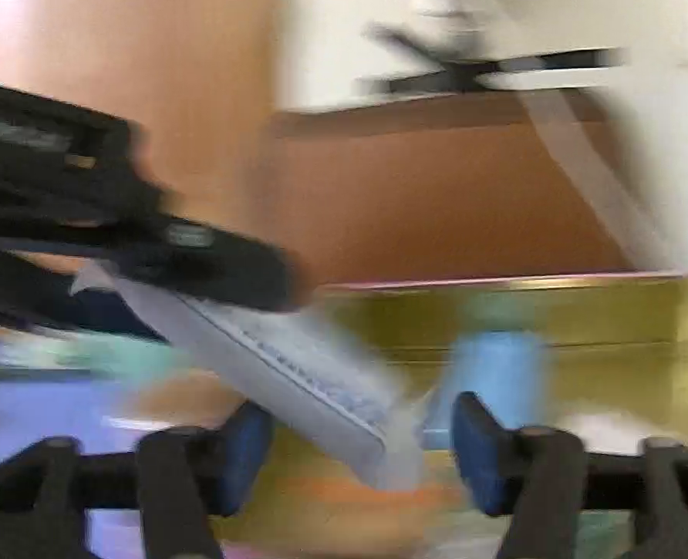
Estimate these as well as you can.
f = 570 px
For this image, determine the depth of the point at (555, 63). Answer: 0.460 metres
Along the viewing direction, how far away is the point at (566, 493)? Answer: 0.073 metres
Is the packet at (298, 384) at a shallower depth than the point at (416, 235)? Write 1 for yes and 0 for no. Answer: 1
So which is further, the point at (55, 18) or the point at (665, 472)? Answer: the point at (55, 18)
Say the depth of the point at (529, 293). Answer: 0.414 metres
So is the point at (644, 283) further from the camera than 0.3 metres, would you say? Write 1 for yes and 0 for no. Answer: 1
